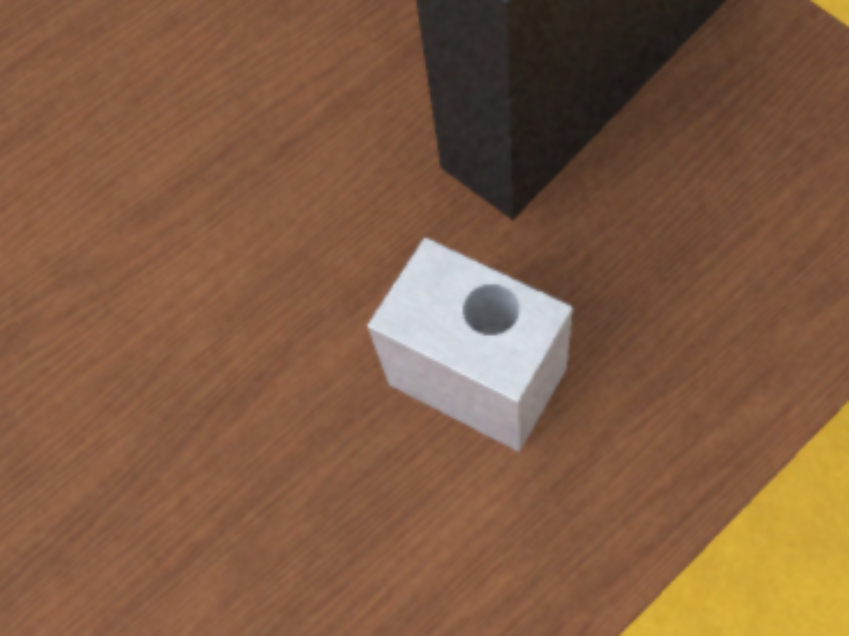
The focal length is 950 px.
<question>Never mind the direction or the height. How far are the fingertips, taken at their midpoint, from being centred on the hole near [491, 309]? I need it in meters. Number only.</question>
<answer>0.193</answer>
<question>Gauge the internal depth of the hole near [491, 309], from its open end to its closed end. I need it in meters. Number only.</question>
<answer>0.049</answer>
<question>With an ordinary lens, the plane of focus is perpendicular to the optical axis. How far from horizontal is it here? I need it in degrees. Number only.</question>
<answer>26</answer>
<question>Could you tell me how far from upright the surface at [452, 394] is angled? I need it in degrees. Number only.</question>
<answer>0</answer>
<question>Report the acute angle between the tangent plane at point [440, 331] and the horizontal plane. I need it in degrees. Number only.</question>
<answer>0</answer>
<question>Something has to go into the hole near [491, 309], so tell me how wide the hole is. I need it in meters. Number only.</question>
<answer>0.028</answer>
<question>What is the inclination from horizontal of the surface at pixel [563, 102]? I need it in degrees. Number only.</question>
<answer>90</answer>
